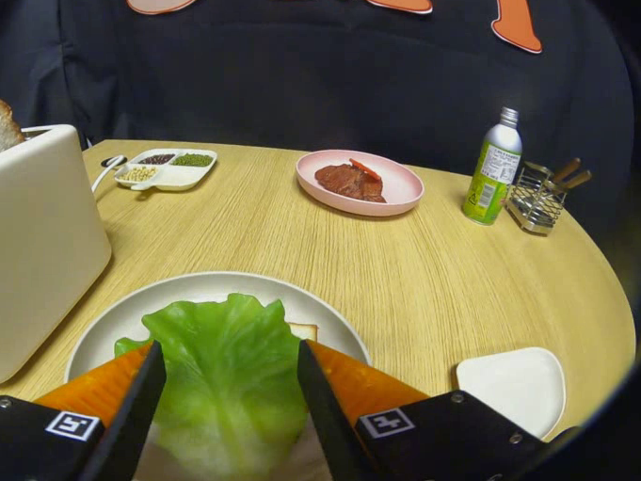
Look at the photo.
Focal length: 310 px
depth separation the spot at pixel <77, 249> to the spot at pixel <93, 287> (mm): 38
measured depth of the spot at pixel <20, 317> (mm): 134
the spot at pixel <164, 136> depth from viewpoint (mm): 784
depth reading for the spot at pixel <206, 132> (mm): 753
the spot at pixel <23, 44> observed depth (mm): 371
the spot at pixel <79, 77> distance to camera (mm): 614
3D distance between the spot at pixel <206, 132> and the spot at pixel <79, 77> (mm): 508
